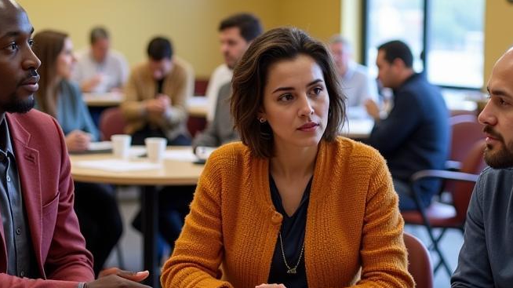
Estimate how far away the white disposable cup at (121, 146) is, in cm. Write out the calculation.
Edge pixels: (121, 134), (121, 158)
True size ~ 12.1 cm
Apparent size = 158 - 134 = 24 px
Focal length ~ 960 px
Depth = focal length * true size / apparent size = 960 * 12.1 / 24 = 484.0 cm
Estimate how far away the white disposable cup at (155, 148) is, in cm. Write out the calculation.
Edge pixels: (155, 137), (155, 162)
True size ~ 12.6 cm
Apparent size = 162 - 137 = 25 px
Depth = focal length * true size / apparent size = 960 * 12.6 / 25 = 483.8 cm
